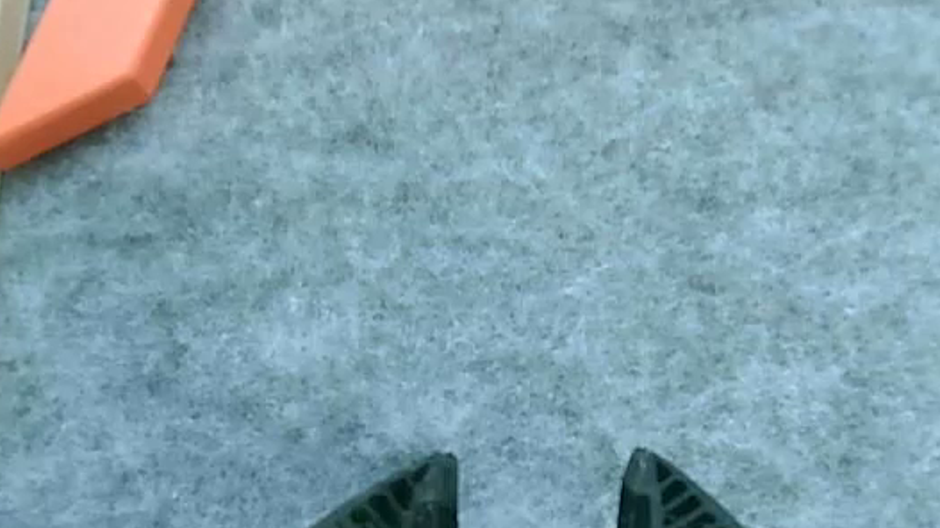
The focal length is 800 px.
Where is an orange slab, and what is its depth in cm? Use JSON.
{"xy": [113, 22], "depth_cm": 16.5}
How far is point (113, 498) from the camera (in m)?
0.15
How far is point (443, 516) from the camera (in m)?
0.12
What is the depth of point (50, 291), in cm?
16.0
